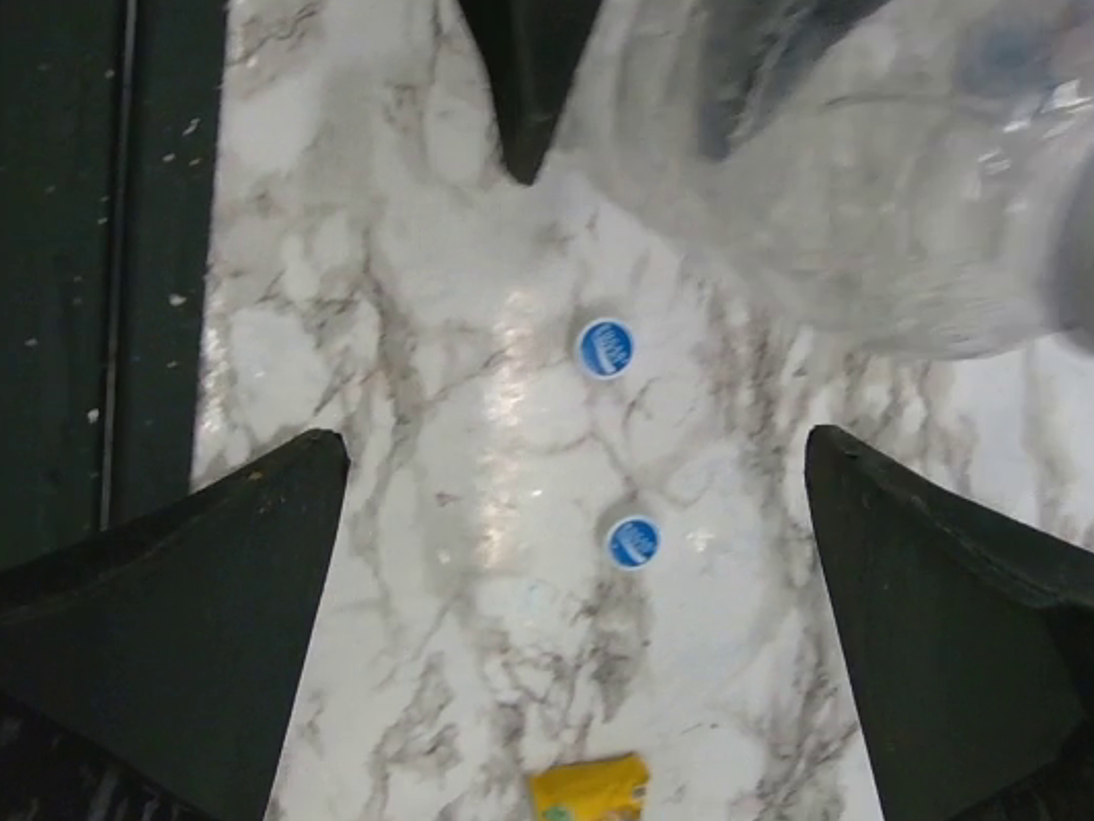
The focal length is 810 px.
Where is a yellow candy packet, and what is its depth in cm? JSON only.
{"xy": [583, 793], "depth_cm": 40.6}
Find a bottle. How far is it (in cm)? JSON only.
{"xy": [867, 150], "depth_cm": 9.8}
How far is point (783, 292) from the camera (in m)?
0.12
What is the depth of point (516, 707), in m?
0.41
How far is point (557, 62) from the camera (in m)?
0.16
